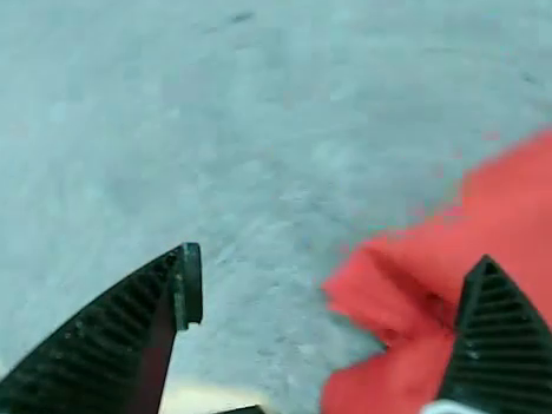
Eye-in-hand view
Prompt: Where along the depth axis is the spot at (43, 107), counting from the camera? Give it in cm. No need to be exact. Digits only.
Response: 27

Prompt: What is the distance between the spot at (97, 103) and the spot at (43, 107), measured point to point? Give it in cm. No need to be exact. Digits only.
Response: 3

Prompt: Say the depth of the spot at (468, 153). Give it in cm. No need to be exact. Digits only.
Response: 27

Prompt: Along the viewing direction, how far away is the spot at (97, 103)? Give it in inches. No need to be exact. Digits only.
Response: 11

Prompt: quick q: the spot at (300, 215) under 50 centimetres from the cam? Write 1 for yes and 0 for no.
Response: 1

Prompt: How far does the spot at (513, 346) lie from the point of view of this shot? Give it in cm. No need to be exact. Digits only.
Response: 10

